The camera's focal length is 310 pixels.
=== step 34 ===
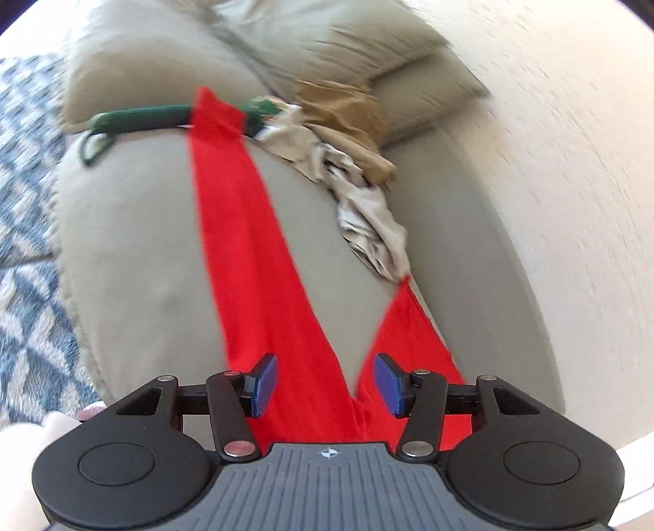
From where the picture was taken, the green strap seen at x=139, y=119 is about 0.225 m away.
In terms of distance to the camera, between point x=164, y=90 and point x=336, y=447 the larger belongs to point x=164, y=90.
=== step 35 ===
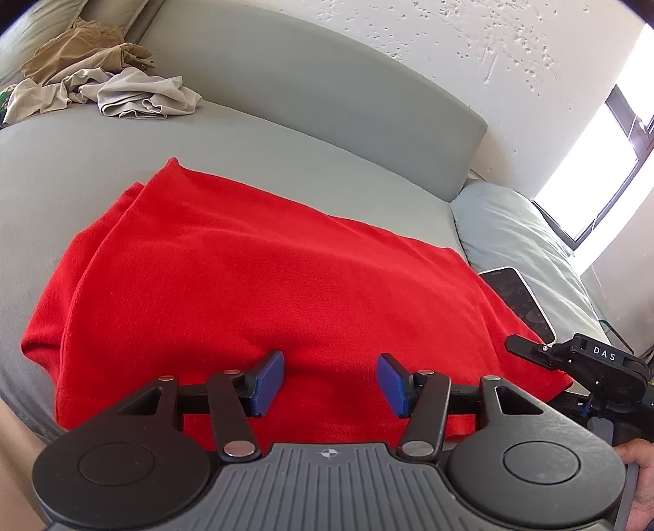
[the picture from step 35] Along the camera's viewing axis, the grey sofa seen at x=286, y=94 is 0.528 m out.
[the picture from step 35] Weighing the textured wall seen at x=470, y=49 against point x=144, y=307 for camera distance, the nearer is point x=144, y=307.
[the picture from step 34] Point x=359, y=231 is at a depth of 0.477 m.
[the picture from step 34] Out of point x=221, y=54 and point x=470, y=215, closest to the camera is point x=221, y=54.
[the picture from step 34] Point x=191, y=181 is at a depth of 0.247 m.
